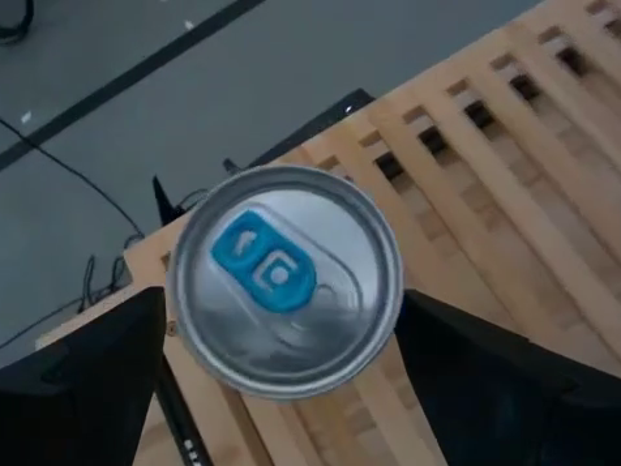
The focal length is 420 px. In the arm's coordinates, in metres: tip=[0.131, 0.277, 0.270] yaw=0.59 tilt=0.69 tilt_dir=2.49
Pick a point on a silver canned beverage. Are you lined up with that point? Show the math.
Silver canned beverage: pixel (286, 282)
Where the gripper would land if lowered vertically: (290, 312)
Error right in the picture: about 0.002 m
Error up in the picture: about 0.003 m
Picture right, in the arm's axes = (cos(yaw), sin(yaw)) = (cos(0.59), sin(0.59)) = (0.831, 0.556)
Picture up, in the arm's axes = (-sin(yaw), cos(yaw)) = (-0.556, 0.831)
Move = error right * picture right + error up * picture up = 0.002 * (0.831, 0.556) + 0.003 * (-0.556, 0.831) = (0.000, 0.004) m
Target = tip + move = (0.131, 0.277) + (0.000, 0.004) = (0.131, 0.281) m
Length of the move = sqrt(0.000^2 + 0.004^2) = 0.004 m
Lined up (within 0.02 m)? 0.004 < 0.02, so yes
